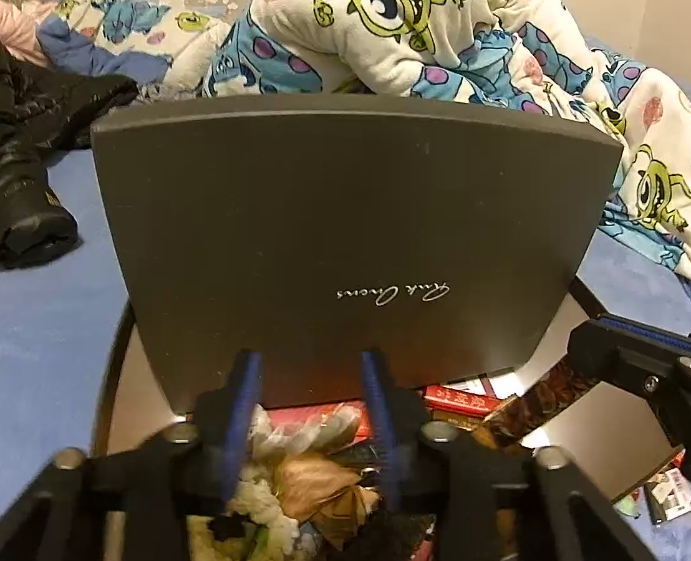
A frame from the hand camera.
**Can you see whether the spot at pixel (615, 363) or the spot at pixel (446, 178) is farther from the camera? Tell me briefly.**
The more distant is the spot at pixel (446, 178).

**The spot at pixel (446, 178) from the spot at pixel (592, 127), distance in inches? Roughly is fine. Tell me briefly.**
It's about 5 inches.

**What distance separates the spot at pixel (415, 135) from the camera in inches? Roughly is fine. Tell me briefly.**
It's about 7 inches away.

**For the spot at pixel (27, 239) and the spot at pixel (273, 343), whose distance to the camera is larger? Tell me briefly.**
Looks like the spot at pixel (27, 239).

